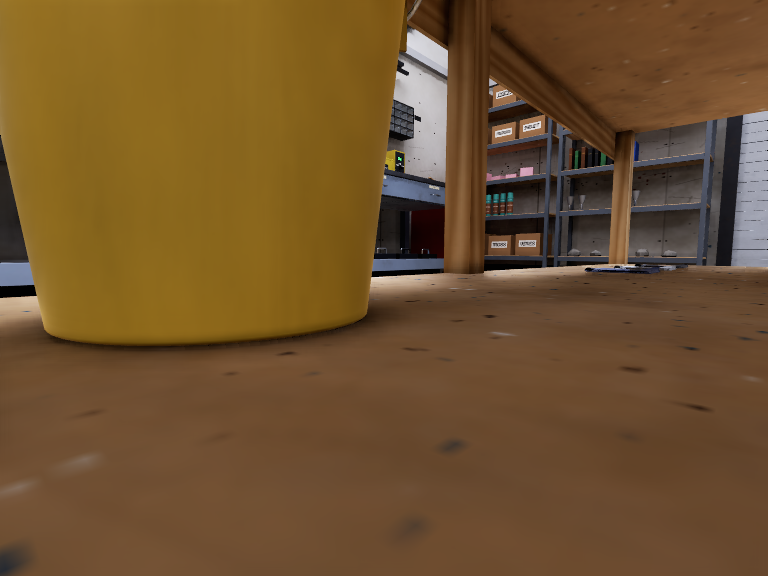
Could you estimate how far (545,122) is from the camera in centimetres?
415.3

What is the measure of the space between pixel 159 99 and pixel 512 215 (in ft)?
14.898

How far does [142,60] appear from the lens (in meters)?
0.169

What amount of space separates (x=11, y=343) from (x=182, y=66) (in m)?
0.162

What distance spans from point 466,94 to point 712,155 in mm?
3833

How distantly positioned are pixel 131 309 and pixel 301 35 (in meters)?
0.154

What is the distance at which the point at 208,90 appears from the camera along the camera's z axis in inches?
6.97

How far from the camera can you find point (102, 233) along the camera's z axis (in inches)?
7.25

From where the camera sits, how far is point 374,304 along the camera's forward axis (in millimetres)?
365

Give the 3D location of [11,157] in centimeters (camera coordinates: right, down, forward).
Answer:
(-18.5, -6.5, 19.9)

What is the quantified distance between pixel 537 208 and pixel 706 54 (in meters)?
3.527

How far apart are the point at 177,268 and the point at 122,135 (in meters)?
0.061

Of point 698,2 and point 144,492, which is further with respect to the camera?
point 698,2

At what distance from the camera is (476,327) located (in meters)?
0.254

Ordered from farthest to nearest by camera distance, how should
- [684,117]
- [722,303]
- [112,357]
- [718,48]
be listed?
[684,117], [718,48], [722,303], [112,357]

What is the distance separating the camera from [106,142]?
0.576 feet

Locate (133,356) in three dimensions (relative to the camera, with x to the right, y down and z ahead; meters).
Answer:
(-0.112, 0.031, 0.178)

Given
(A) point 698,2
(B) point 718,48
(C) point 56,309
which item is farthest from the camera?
(B) point 718,48

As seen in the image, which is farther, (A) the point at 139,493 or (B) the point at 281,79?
(B) the point at 281,79

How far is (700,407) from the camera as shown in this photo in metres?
0.123

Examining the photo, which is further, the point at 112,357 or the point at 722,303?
the point at 722,303

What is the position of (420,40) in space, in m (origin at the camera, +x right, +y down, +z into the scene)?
(0.394, -2.672, 4.325)

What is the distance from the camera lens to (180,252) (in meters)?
0.187
